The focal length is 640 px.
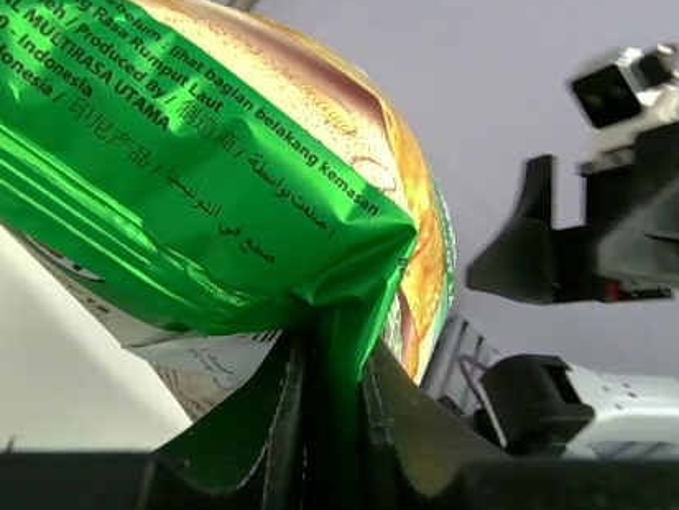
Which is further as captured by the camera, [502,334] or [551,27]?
[502,334]

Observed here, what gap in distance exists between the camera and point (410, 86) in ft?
2.659

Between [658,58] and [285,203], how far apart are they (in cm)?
36.8

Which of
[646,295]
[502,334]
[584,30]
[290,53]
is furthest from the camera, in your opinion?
[502,334]

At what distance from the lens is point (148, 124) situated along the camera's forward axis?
108 millimetres

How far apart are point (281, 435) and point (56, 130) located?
0.203 feet

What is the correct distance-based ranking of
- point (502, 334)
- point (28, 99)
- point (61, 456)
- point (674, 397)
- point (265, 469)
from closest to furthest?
1. point (61, 456)
2. point (265, 469)
3. point (28, 99)
4. point (674, 397)
5. point (502, 334)

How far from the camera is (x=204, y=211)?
0.367 ft

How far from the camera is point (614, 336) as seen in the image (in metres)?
0.832

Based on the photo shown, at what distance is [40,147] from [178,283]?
3.2 centimetres

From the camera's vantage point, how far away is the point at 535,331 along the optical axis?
86.3cm

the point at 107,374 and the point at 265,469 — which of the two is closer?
the point at 265,469

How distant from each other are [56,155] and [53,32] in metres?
0.021

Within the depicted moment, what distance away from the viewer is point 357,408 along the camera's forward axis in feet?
0.335

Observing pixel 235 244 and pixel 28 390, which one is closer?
pixel 235 244

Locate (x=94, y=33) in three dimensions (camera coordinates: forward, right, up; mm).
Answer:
(109, -42, 38)

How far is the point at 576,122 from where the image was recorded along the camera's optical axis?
0.767m

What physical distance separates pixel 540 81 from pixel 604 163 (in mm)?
395

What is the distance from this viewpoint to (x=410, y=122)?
0.823 metres

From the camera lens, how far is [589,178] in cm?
42.0

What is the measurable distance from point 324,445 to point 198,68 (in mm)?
69

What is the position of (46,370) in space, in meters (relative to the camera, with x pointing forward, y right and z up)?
(0.403, -0.185, -0.073)

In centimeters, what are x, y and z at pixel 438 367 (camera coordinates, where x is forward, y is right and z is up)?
(75.1, 11.6, -13.2)
